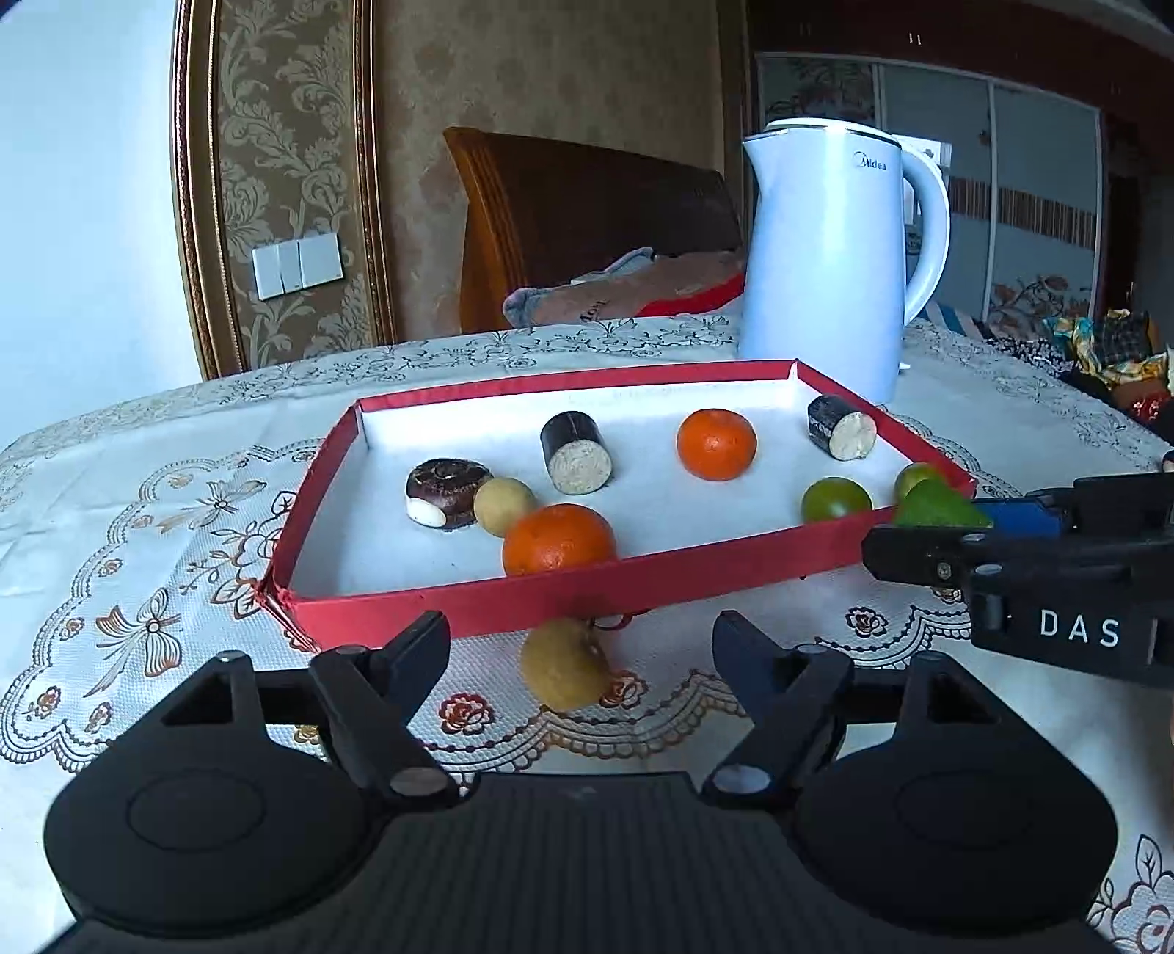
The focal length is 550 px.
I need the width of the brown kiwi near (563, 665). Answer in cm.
2.7 cm
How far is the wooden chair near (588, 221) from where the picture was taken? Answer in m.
1.388 m
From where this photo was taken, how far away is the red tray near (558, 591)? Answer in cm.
19.1 cm
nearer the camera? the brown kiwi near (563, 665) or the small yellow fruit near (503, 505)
The brown kiwi
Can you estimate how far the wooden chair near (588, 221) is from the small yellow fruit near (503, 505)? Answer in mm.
1365 mm
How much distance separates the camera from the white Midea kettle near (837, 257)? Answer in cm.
36.6 cm
